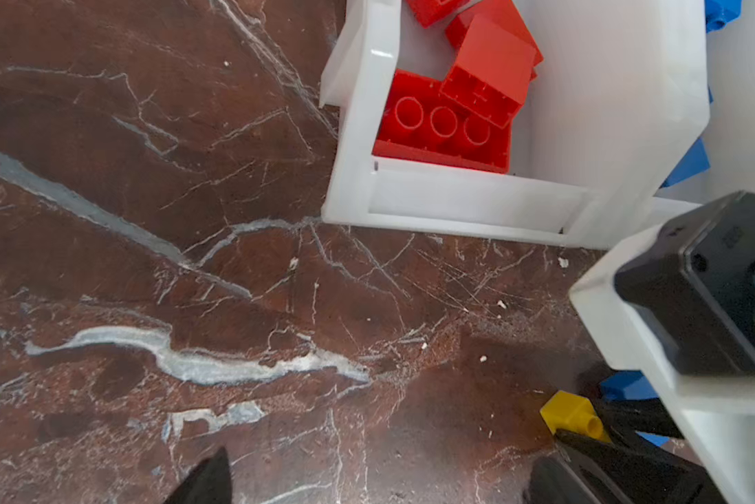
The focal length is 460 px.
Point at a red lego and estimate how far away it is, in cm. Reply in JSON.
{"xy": [488, 79], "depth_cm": 18.2}
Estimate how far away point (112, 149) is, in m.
0.18
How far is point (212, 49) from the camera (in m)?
0.19
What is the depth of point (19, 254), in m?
0.16
